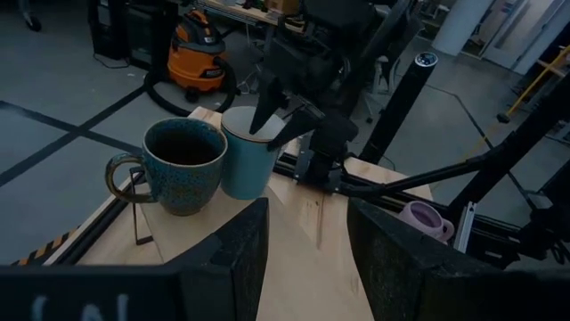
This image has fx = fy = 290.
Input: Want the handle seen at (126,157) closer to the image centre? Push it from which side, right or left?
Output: left
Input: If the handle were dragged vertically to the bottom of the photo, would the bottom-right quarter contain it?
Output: no
